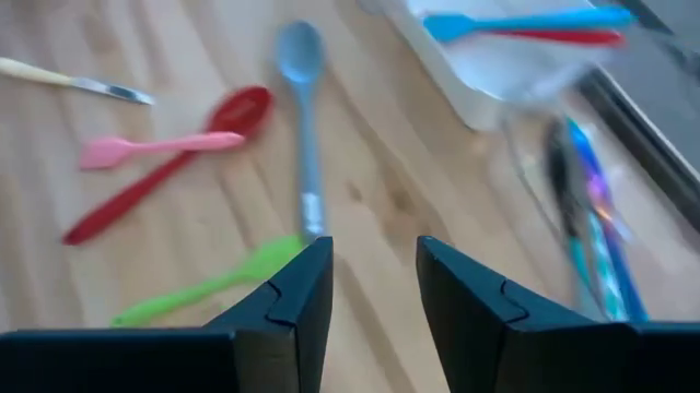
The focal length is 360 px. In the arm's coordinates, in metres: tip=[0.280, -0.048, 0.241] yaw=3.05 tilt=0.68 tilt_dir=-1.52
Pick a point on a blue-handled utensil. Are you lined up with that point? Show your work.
Blue-handled utensil: at (448, 26)
Going straight down, the gripper lands at: (389, 292)
Error right in the picture ≈ 0.077 m
Error up in the picture ≈ 0.284 m
Picture right, in the arm's axes = (cos(yaw), sin(yaw)) = (cos(3.05), sin(3.05)) = (-0.996, 0.091)
Picture up, in the arm's axes = (-sin(yaw), cos(yaw)) = (-0.091, -0.996)
Move = error right × picture right + error up × picture up = 0.077 × (-0.996, 0.091) + 0.284 × (-0.091, -0.996) = (-0.103, -0.276) m
New position = tip + move = (0.280, -0.048) + (-0.103, -0.276) = (0.177, -0.324) m
Length of the move = √((-0.103)² + (-0.276)²) = 0.295 m
Lined up (within 0.02 m)? 0.295 ≥ 0.02, so no
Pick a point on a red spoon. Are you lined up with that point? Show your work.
Red spoon: at (242, 110)
Going straight down, the gripper lands at: (389, 292)
Error right in the picture ≈ -0.157 m
Error up in the picture ≈ 0.197 m
Picture right, in the arm's axes = (cos(yaw), sin(yaw)) = (cos(3.05), sin(3.05)) = (-0.996, 0.091)
Picture up, in the arm's axes = (-sin(yaw), cos(yaw)) = (-0.091, -0.996)
Move = error right × picture right + error up × picture up = -0.157 × (-0.996, 0.091) + 0.197 × (-0.091, -0.996) = (0.138, -0.210) m
New position = tip + move = (0.280, -0.048) + (0.138, -0.210) = (0.418, -0.258) m
Length of the move = √(0.138² + (-0.210)²) = 0.251 m
Lined up (within 0.02 m)? 0.251 ≥ 0.02, so no
